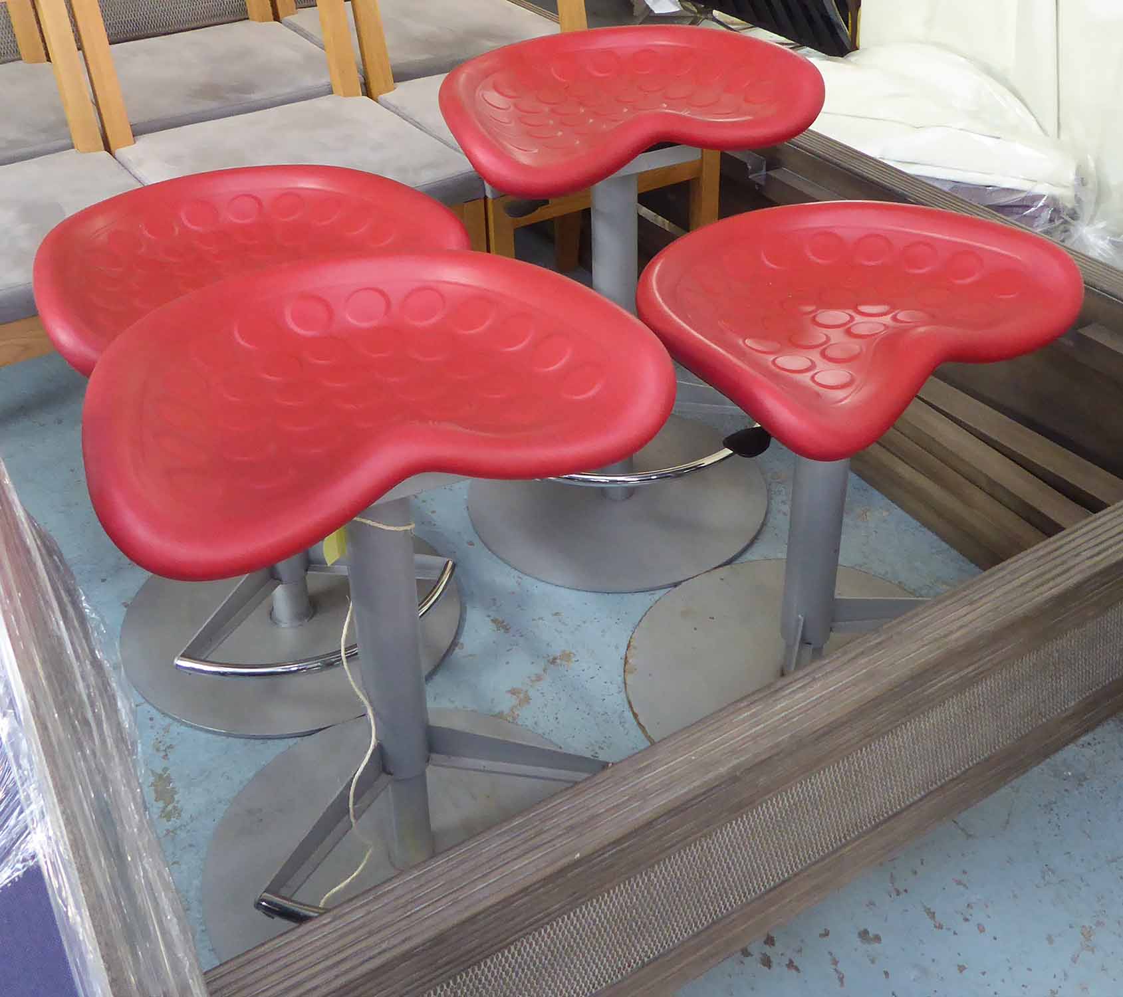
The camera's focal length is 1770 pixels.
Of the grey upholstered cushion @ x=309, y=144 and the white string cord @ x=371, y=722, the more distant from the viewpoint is the grey upholstered cushion.
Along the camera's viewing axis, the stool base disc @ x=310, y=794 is 1.74 m out.
